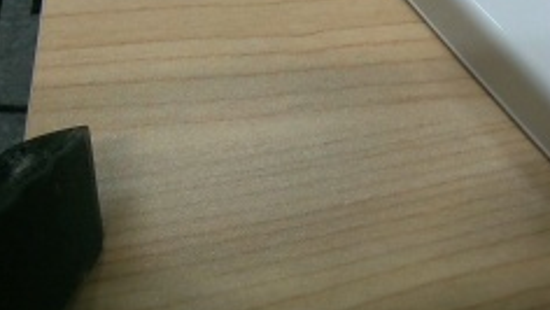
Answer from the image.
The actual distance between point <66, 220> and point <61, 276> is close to 0.3 inches.
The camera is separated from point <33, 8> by 32.9 inches.
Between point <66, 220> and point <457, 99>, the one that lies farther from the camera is point <457, 99>.
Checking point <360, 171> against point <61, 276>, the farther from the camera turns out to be point <360, 171>.
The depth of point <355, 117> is 4.3 inches.
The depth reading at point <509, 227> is 3.9 inches.
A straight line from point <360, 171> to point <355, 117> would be 0.5 inches long.
